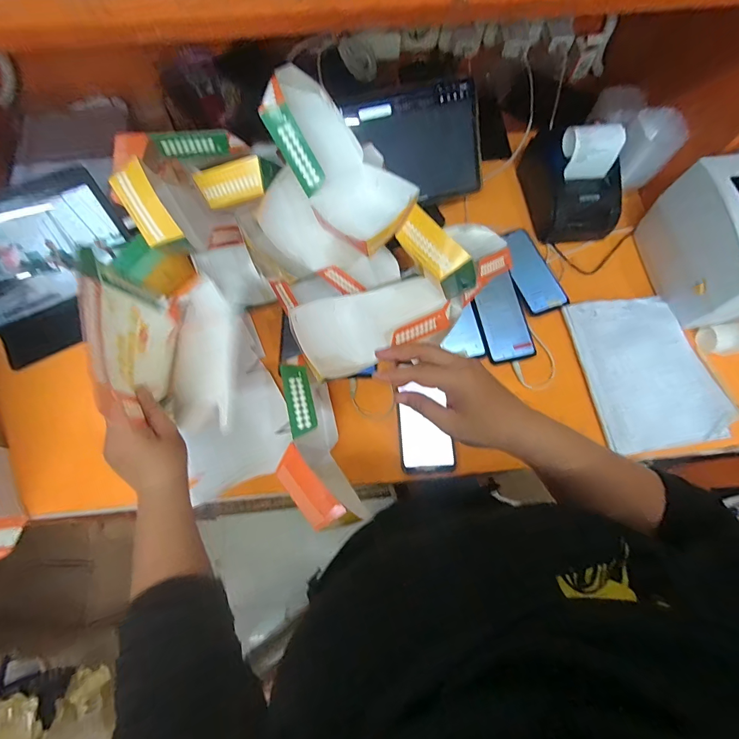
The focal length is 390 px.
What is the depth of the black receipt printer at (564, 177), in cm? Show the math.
Opposite edges: (570, 126), (570, 243)
True span ≈ 19.8 cm
Apparent span = 243 - 126 = 117 px
Depth = focal length · true span / apparent span = 390 · 19.8 / 117 = 66.0 cm
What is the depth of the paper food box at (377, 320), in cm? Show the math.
Opposite edges: (300, 349), (447, 300)
True span ≈ 23.1 cm
Apparent span = √((447 - 300)² + (349 - 300)²) = 155 px
Depth = focal length · true span / apparent span = 390 · 23.1 / 155 = 58.1 cm
